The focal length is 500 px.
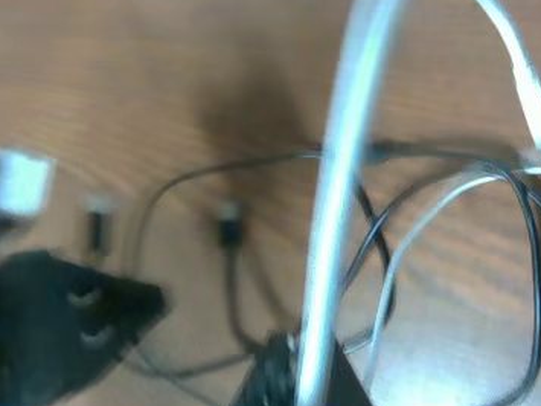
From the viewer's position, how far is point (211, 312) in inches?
14.54

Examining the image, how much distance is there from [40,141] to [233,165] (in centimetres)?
26.1

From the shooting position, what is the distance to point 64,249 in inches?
18.69

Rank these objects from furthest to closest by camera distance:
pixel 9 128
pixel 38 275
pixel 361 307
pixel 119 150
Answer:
1. pixel 9 128
2. pixel 119 150
3. pixel 361 307
4. pixel 38 275

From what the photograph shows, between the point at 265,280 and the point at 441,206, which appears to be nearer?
the point at 441,206

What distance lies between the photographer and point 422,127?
29.4 centimetres

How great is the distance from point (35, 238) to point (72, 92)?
0.497 feet

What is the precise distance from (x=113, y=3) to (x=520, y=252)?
0.422 metres

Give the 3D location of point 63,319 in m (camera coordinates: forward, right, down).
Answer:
(0.232, -0.095, 0.054)

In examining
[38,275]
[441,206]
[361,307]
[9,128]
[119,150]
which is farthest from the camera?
[9,128]

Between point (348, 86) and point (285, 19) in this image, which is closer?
point (348, 86)

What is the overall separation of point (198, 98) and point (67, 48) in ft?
0.670

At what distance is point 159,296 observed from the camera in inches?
11.60

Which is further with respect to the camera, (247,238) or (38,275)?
(247,238)

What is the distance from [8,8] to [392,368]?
23.26 inches

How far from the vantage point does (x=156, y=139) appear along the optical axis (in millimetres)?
422

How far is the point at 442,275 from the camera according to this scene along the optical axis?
27.9cm

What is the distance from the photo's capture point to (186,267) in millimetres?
388

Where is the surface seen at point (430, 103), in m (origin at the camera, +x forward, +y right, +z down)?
(0.293, 0.097, -0.060)

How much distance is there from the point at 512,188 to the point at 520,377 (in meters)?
0.098

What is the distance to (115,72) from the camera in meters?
0.464

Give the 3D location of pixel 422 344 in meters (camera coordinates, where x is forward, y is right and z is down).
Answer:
(0.281, 0.087, 0.080)

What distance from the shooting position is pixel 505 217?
0.264 m
